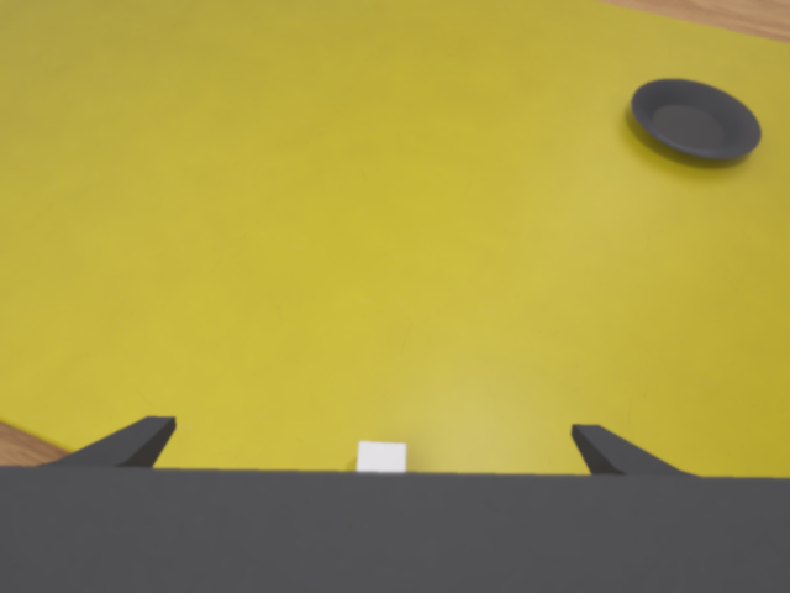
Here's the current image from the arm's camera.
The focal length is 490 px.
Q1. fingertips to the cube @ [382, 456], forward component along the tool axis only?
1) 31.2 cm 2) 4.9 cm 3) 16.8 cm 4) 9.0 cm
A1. 3) 16.8 cm

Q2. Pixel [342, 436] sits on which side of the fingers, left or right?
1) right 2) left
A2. 2) left

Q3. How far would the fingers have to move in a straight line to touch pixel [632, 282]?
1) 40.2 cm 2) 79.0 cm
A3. 1) 40.2 cm

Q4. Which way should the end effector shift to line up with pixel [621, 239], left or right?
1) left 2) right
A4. 2) right

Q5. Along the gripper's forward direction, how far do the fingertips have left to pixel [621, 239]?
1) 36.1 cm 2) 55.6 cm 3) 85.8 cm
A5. 1) 36.1 cm

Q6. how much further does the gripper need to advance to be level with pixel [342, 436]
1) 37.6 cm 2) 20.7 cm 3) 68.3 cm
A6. 2) 20.7 cm

